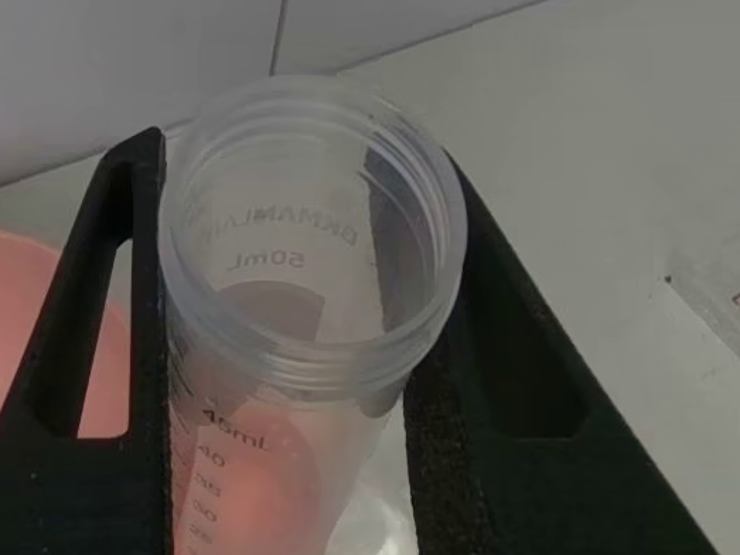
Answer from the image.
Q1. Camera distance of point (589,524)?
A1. Roughly 3.0 inches.

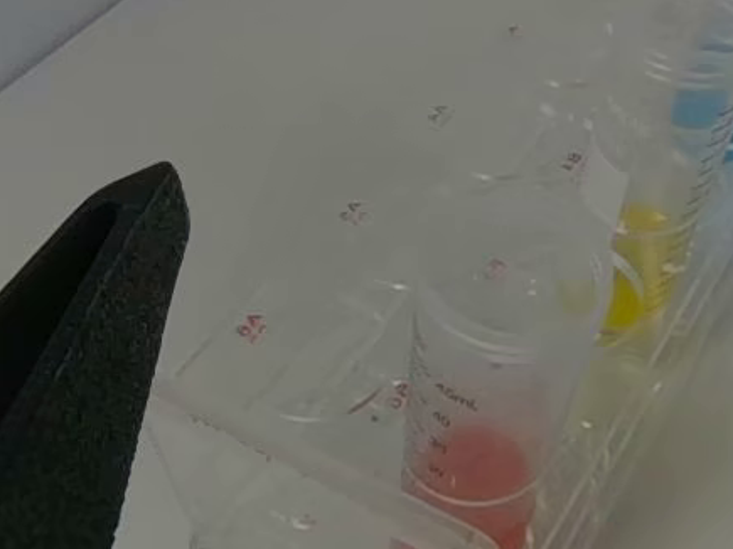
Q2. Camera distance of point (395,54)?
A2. Roughly 15.7 inches.

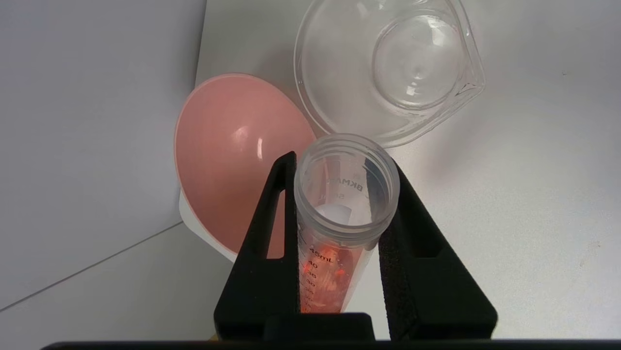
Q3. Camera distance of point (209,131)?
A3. Roughly 11.0 inches.

